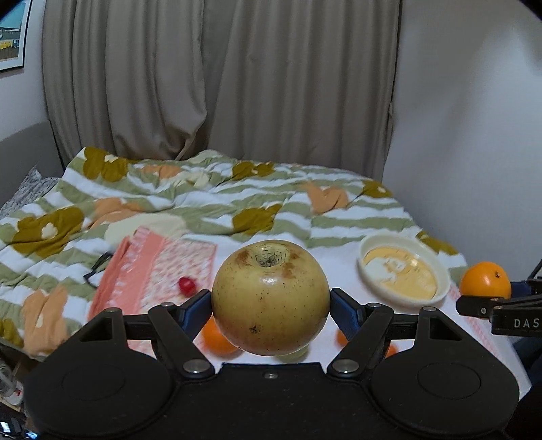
Query: Where should a robot be, right or left of the orange located at (486, 278), to pull it away from the side edge of the picture it's nearest?
Result: Left
Query: Someone told to hand over the left one of the yellowish apple and the orange located at (486, 278), as seen in this photo, gives the yellowish apple. Was that wrong?
Result: No
